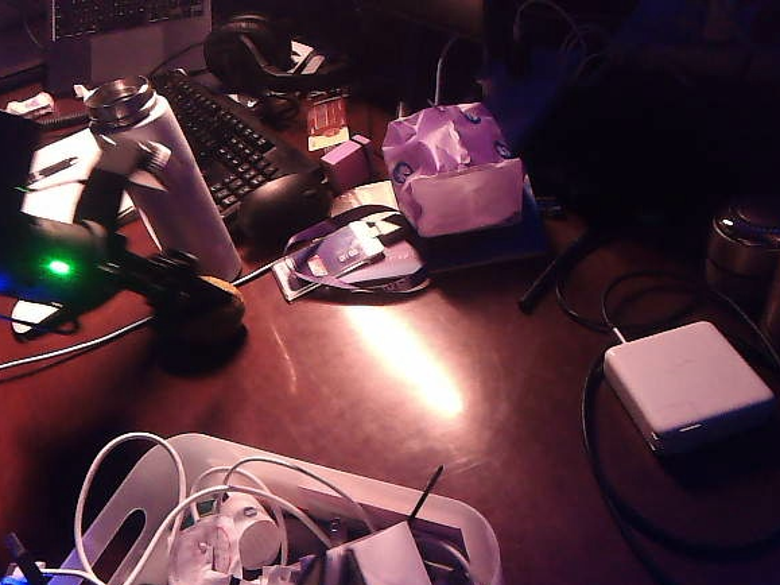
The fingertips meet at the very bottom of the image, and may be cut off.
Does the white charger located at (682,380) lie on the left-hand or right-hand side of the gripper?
right

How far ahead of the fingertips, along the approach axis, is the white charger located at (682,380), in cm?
approximately 26.8 cm

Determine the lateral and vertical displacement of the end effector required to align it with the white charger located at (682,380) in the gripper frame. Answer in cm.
right 19.5 cm, down 16.4 cm

